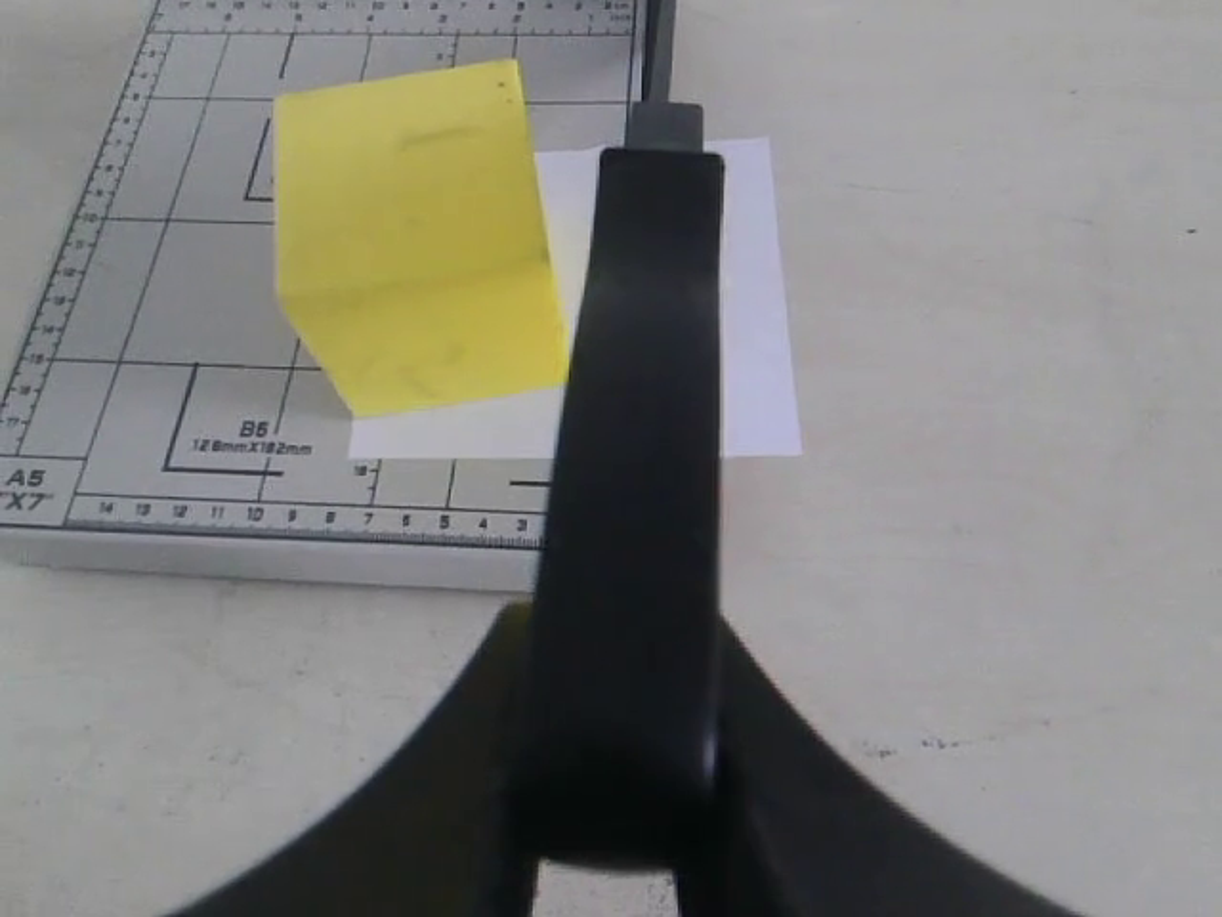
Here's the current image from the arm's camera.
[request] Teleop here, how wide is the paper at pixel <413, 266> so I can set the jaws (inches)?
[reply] Roughly 2.3 in.
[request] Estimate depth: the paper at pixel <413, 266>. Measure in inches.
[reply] It's 8.1 in away.
